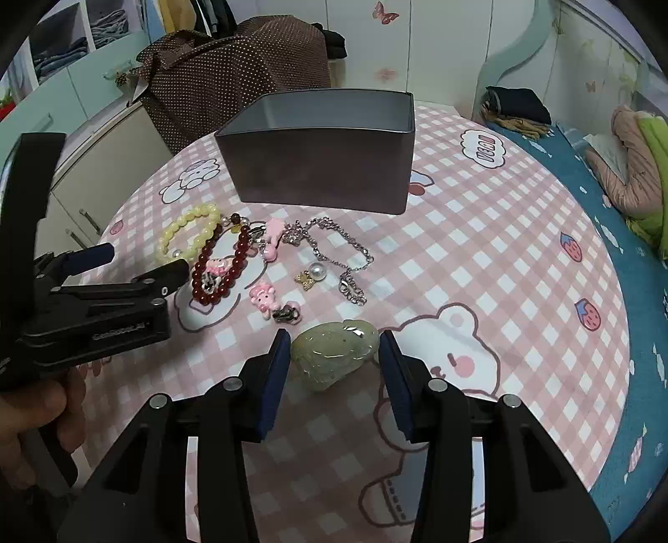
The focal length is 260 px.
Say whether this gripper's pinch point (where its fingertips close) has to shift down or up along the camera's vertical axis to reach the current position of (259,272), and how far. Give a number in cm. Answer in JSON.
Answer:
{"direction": "up", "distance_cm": 3.6}

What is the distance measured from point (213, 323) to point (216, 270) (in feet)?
0.124

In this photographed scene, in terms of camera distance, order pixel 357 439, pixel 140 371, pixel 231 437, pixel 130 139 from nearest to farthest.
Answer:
1. pixel 231 437
2. pixel 357 439
3. pixel 140 371
4. pixel 130 139

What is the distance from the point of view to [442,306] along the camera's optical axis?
142 millimetres

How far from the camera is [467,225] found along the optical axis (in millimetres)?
175

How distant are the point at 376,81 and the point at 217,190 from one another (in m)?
1.256

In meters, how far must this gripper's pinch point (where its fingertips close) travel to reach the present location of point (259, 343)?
0.044

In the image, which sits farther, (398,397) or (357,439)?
(357,439)

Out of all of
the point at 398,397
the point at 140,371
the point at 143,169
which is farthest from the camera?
the point at 143,169

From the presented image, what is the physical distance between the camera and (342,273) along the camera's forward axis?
0.527 ft

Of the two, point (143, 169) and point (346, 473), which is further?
point (143, 169)

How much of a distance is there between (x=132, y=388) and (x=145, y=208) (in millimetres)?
203

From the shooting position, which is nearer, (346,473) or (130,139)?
(346,473)

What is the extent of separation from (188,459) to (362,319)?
0.436 feet

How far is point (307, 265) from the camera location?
16.6 centimetres

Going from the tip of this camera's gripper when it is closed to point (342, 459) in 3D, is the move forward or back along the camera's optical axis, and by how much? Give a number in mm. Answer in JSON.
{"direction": "back", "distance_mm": 29}

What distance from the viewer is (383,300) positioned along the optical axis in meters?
0.148

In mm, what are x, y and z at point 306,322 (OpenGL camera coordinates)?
(-15, -29, -144)

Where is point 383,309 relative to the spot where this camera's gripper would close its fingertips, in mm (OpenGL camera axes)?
(27, 15, -15)

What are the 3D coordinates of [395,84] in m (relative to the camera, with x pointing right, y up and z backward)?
(0.314, 0.956, -1.039)

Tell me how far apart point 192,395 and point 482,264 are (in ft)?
0.660

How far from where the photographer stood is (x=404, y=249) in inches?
6.56

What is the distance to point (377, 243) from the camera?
17.2 cm

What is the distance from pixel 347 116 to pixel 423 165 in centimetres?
8.6

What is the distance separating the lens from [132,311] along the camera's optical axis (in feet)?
0.306

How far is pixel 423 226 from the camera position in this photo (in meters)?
0.177

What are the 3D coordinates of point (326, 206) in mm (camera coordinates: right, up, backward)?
(-5, 51, -195)
